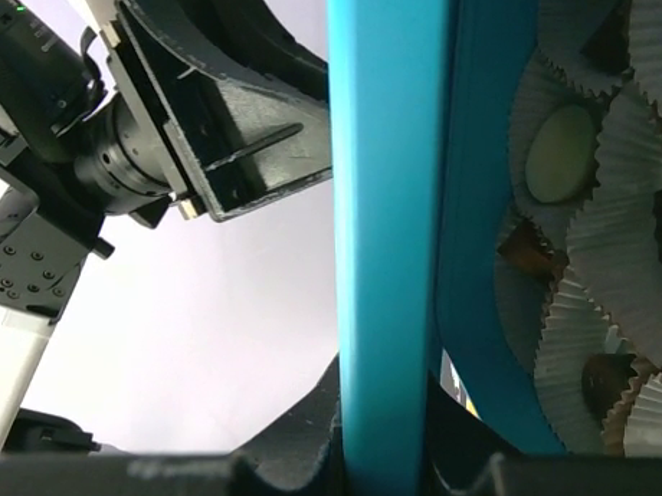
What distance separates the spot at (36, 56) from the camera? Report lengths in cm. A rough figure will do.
The depth is 30cm.
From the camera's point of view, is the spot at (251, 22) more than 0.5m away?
No.
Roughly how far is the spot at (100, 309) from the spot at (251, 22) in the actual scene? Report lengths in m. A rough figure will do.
About 0.63m apart.
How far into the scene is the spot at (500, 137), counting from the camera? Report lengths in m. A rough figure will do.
About 0.24m.
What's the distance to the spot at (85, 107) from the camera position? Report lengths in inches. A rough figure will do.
It's roughly 12in from the lens.
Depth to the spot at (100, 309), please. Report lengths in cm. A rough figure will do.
Roughly 81cm.
